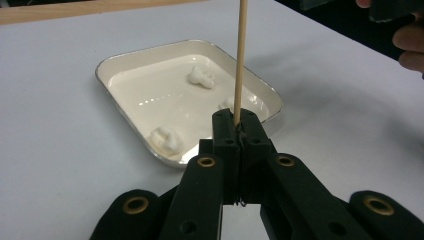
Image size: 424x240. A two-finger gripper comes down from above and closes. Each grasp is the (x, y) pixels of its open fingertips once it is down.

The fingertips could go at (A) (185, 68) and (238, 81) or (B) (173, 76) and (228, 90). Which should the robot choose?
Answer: B

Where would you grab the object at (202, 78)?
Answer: [[179, 82], [222, 83]]

